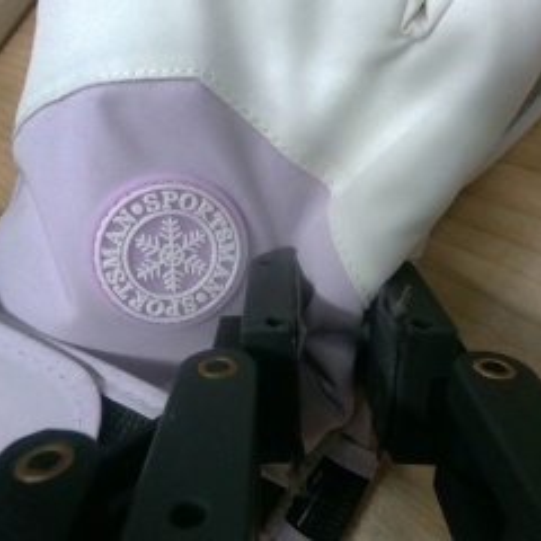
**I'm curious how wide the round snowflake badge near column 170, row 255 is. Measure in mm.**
~26mm

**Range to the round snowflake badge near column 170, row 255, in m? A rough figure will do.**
~0.09m

